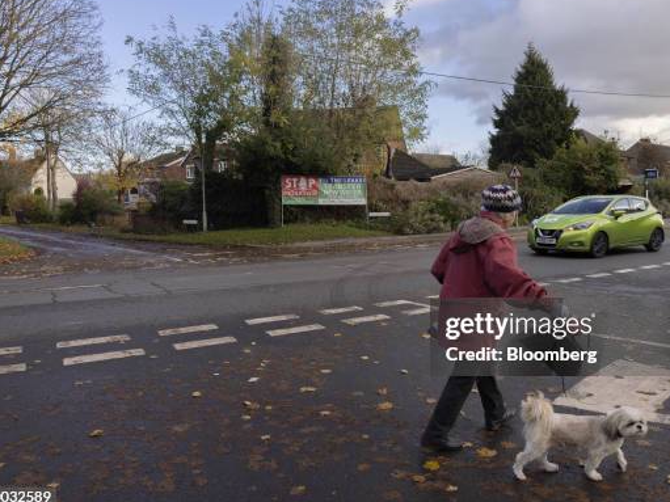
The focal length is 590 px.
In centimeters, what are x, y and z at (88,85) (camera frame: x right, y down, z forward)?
(-969, -650, 2367)

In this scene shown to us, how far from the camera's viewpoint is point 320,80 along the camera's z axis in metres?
24.2

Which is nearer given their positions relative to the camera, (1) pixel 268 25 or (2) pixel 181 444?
(2) pixel 181 444

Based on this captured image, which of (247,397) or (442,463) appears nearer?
(442,463)

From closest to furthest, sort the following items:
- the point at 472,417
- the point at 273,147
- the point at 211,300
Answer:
1. the point at 472,417
2. the point at 211,300
3. the point at 273,147

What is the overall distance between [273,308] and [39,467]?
16.3ft

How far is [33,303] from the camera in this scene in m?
9.41

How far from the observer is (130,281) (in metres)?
12.1

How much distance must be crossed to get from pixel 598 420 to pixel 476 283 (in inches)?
42.1

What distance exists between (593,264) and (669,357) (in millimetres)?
7876

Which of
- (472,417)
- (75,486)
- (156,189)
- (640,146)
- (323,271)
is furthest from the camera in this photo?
(640,146)

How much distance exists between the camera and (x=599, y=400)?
4.75m

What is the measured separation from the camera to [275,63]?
23677 millimetres

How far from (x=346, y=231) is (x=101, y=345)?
57.7ft

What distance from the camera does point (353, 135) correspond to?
2470 cm

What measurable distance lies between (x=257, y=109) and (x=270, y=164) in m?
2.21

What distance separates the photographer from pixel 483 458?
379 centimetres

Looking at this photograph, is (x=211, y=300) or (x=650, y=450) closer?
(x=650, y=450)

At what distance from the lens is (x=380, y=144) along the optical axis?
1014 inches

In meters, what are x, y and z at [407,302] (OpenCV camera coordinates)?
(1.10, 0.78, 9.02)

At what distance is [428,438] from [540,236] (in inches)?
480

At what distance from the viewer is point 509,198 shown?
3610 mm

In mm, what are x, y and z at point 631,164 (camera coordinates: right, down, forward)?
(37468, -10951, 73474)
